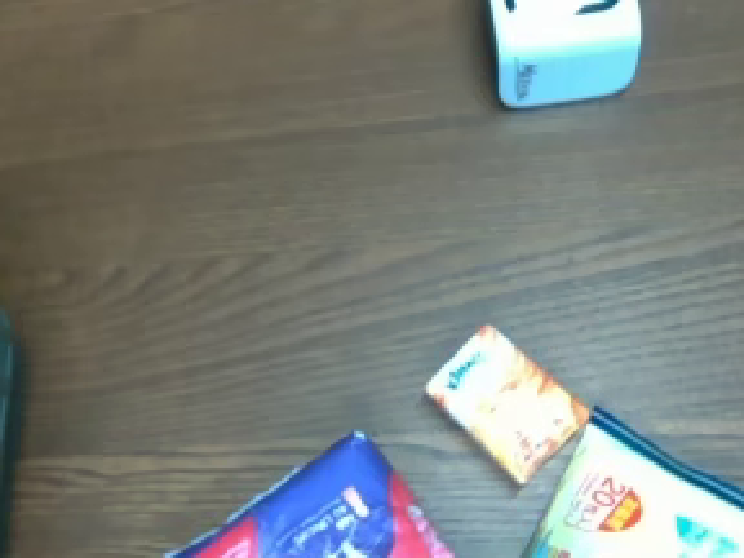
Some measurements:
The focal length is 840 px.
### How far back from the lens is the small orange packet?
461 mm.

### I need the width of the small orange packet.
73 mm.

